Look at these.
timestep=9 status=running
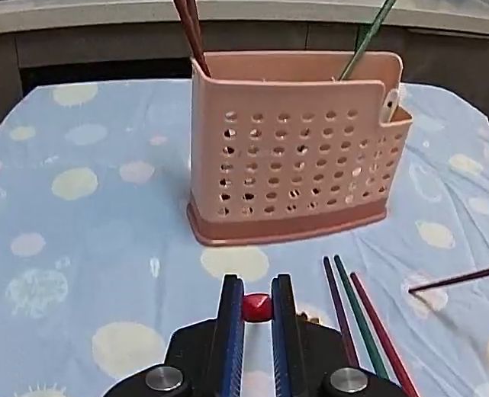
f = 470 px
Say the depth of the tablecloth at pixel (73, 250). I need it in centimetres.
The camera sees the tablecloth at pixel (73, 250) at a depth of 36.7 centimeters.

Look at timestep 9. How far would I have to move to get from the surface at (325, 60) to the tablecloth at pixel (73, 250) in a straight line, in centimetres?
The real-world distance between the surface at (325, 60) and the tablecloth at pixel (73, 250) is approximately 26.4 centimeters.

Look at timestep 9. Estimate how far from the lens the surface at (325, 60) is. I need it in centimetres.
Measured from the camera, the surface at (325, 60) is 38.2 centimeters away.

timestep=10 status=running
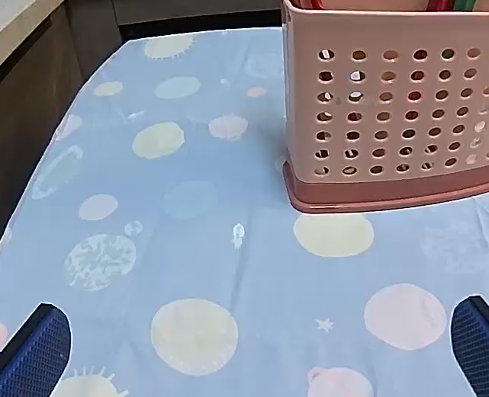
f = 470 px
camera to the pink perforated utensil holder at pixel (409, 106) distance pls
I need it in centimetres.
Seen from the camera, the pink perforated utensil holder at pixel (409, 106) lies at a depth of 27.6 centimeters.

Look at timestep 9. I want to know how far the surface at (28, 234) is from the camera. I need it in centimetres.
The distance between the lens and the surface at (28, 234) is 37.4 centimeters.

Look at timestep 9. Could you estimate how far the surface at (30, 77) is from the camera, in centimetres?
The z-distance from the camera to the surface at (30, 77) is 85.1 centimeters.

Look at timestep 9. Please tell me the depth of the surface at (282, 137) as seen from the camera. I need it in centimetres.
The surface at (282, 137) is at a depth of 34.3 centimeters.

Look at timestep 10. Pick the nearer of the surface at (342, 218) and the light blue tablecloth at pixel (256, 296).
Between the surface at (342, 218) and the light blue tablecloth at pixel (256, 296), the lens is nearest to the light blue tablecloth at pixel (256, 296).

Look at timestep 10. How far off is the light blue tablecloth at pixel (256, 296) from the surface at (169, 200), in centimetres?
A straight line from the surface at (169, 200) to the light blue tablecloth at pixel (256, 296) would be 11.0 centimeters long.

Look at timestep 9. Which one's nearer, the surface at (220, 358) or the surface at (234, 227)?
The nearer to the camera, of the surface at (220, 358) and the surface at (234, 227), is the surface at (220, 358).

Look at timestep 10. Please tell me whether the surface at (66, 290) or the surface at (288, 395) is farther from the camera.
Of the surface at (66, 290) and the surface at (288, 395), the more distant from the viewpoint is the surface at (66, 290).

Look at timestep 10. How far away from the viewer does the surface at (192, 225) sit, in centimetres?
The distance between the camera and the surface at (192, 225) comes out to 32.7 centimeters.

